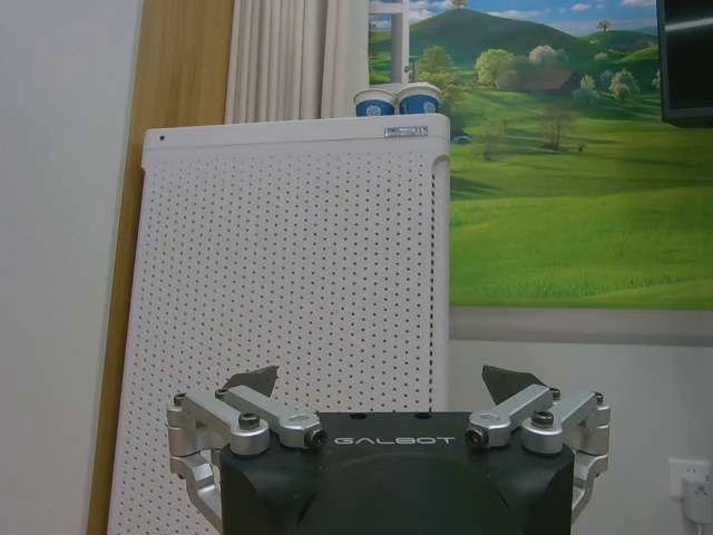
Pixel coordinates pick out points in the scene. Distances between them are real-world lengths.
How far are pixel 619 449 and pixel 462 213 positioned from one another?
2.214 feet

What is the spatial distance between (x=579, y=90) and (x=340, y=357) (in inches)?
38.66

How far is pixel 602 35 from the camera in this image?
3.788ft

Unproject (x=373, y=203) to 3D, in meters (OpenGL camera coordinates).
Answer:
(0.026, 0.115, -0.706)

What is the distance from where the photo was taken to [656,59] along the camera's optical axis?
1123 mm

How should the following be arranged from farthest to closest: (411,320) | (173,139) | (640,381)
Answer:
(640,381) → (173,139) → (411,320)

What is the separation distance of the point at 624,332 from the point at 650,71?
676mm

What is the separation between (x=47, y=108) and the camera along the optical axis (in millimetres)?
821

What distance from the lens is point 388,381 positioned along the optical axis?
2.187ft

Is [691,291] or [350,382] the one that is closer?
[350,382]

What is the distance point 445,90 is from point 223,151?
70.9 centimetres

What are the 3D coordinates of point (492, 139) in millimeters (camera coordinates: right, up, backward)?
(362, 362, -1170)

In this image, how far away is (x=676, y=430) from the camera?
100.6cm

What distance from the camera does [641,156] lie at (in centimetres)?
109.8

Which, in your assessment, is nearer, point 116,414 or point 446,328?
point 446,328

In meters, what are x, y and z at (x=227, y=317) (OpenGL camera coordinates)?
(-0.213, -0.069, -0.725)

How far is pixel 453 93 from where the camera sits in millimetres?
1206

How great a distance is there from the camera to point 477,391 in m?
1.094

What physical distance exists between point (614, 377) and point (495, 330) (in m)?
0.294

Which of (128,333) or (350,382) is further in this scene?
(128,333)

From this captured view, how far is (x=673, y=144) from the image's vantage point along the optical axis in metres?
1.089

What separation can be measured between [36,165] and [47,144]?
0.044 metres

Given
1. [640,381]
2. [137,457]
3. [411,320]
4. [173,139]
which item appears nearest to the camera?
[411,320]
